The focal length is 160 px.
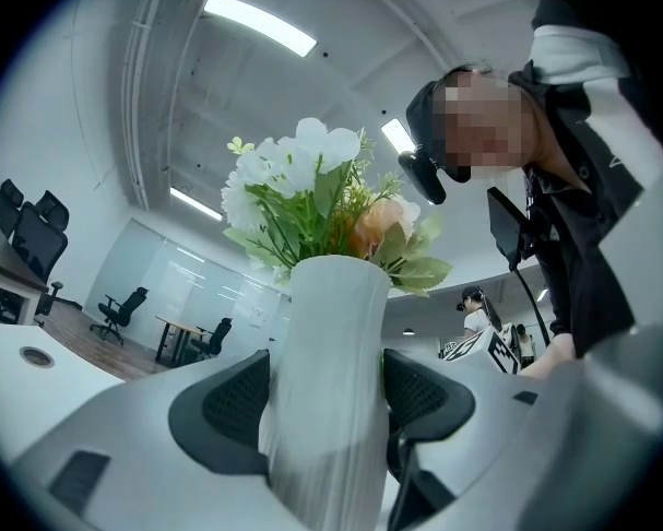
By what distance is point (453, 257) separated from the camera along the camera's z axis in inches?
100.29

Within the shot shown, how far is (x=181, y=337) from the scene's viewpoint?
1.93m

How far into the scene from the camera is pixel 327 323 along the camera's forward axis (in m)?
0.08

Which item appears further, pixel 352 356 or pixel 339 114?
pixel 339 114

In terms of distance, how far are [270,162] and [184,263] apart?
3683 mm

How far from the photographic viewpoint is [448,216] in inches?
93.79

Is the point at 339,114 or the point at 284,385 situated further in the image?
the point at 339,114

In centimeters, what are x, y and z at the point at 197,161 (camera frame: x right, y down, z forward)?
(-237.6, -188.3, 214.7)

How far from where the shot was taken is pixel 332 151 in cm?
8.3

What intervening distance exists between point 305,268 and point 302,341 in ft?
0.12

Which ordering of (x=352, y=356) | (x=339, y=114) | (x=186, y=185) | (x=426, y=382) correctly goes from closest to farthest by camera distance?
(x=426, y=382) < (x=352, y=356) < (x=339, y=114) < (x=186, y=185)

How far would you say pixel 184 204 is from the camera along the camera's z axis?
8.642 feet

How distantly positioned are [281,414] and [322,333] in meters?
0.04

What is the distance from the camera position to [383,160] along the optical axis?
6.687 ft

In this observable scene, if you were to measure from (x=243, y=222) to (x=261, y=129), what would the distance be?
2732 mm

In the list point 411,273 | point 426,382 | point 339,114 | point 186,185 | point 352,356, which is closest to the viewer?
point 426,382

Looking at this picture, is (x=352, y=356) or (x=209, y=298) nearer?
(x=352, y=356)

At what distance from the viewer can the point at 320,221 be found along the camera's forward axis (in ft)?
0.32

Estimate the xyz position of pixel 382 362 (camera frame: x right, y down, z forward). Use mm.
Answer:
(28, 53, 81)

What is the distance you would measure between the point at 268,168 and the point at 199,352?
338.1 cm

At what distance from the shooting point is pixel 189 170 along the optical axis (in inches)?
88.68

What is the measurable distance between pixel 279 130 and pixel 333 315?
2.70 m

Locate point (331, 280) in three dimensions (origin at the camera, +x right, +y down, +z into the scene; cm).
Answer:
(0.0, 0.8, 8.3)
